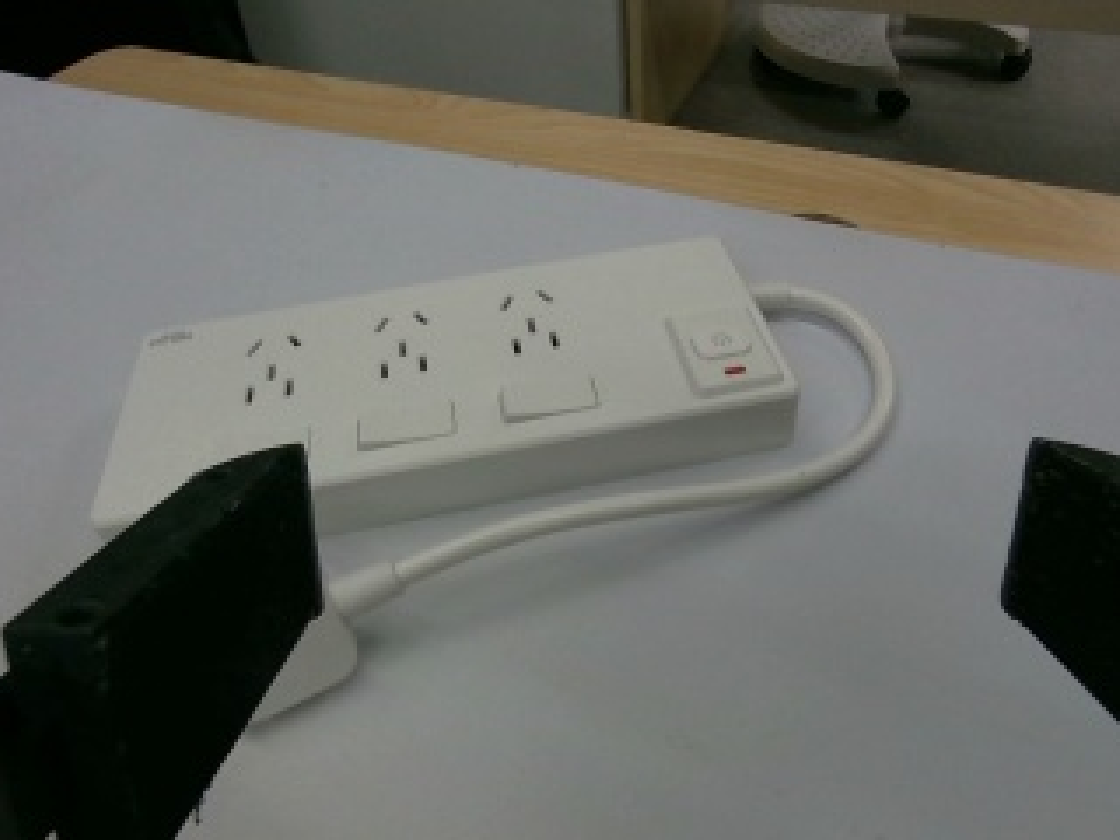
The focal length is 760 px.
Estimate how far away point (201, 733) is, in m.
0.069
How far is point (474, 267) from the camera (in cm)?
32.3
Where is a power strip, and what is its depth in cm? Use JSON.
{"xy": [516, 383], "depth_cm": 23.9}
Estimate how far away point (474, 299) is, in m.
0.270
